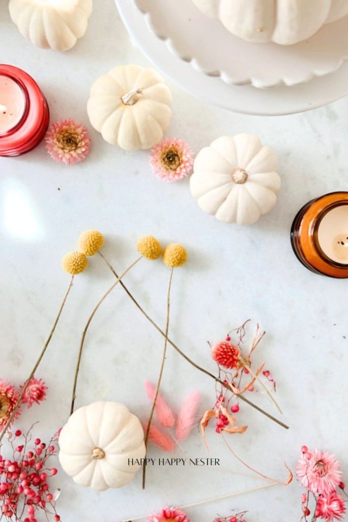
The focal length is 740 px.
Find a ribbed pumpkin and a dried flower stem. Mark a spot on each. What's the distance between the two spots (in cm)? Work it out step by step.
Ribbed pumpkin: pixel (236, 179), depth ≈ 62.6 cm
Dried flower stem: pixel (159, 377), depth ≈ 66.5 cm
Gap across the image ≈ 18.5 cm
Depth gap = 66.5 - 62.6 = 3.9 cm
Total distance = √(gap across the image² + depth gap²) = √(18.5² + 3.9²) = 18.9 cm
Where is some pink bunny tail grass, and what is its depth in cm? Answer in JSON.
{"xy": [160, 407], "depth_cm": 66.2}
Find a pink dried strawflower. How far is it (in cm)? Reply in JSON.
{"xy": [319, 472], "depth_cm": 65.0}
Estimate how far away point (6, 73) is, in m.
0.633
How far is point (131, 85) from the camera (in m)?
0.636
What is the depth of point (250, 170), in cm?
63.0
